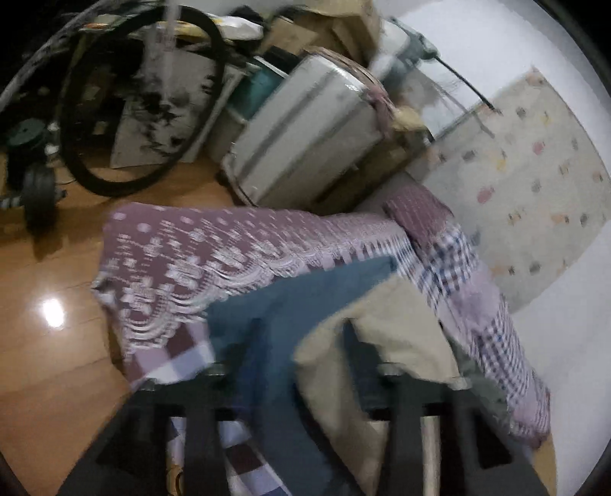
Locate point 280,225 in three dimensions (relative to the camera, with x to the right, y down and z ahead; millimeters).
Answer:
(-23, -45, 271)

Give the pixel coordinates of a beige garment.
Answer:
[386,324]

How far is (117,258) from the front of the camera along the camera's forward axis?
0.489 feet

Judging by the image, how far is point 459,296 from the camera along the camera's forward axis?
2.519 ft

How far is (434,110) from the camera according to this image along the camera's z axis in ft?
3.359

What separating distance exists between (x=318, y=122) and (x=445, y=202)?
937 millimetres

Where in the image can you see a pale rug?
(535, 172)

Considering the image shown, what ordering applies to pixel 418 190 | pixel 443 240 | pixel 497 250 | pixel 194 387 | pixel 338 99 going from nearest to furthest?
pixel 194 387 < pixel 338 99 < pixel 443 240 < pixel 418 190 < pixel 497 250

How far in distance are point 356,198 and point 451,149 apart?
0.707 metres

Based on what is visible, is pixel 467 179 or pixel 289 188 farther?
pixel 467 179

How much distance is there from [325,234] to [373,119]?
2.310 ft

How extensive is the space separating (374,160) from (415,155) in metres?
0.361

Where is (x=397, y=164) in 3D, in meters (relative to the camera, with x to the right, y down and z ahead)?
(0.509, -0.520, 1.082)

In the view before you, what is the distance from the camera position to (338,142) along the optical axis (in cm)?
79.2

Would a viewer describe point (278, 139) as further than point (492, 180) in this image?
No

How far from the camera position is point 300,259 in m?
0.245

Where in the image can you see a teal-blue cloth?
(275, 317)

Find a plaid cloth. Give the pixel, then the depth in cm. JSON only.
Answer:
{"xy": [447, 267], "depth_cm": 77.9}

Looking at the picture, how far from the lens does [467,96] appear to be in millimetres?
861

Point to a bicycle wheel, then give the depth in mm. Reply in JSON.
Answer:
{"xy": [141, 115], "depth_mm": 550}

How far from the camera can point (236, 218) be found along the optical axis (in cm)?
24.6

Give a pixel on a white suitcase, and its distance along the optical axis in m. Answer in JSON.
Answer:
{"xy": [306, 126], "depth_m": 0.713}

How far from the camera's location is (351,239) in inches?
13.86
